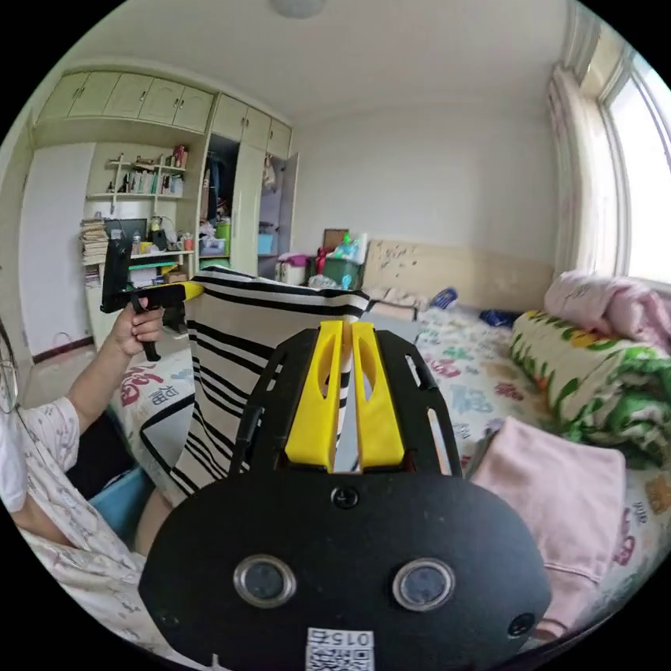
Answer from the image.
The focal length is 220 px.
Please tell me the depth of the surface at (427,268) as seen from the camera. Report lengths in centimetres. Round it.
I'd estimate 310 centimetres.

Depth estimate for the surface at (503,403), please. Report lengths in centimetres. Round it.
Approximately 91 centimetres.

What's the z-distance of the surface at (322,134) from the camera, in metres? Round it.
Its depth is about 3.24 metres.

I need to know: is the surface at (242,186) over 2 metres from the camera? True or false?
true

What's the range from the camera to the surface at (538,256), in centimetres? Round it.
The camera is 225 centimetres from the surface at (538,256).

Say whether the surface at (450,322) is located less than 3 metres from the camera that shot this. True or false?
true

